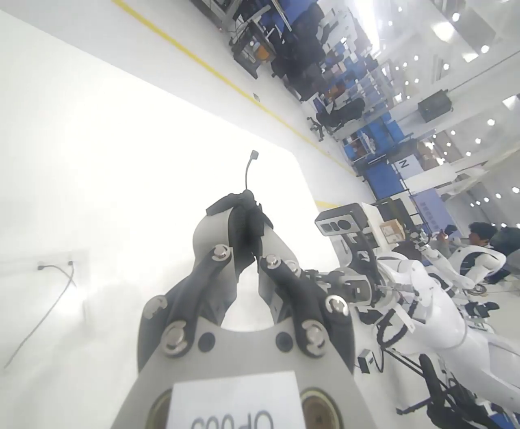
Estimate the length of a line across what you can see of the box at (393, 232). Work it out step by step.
True size: about 26.3 cm
Endpoints: (389, 220), (396, 242)
Size in pixels = sqrt((396 - 389)^2 + (242 - 220)^2) = 23 px
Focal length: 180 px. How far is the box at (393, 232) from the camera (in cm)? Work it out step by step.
Depth = focal length * true size / size in pixels = 180 * 26.3 / 23 = 205.8 cm
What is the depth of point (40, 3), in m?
0.99
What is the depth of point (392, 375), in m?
2.30
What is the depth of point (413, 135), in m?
5.12
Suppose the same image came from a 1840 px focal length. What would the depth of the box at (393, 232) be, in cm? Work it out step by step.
Depth = focal length * true size / size in pixels = 1840 * 26.3 / 23 = 2104.0 cm
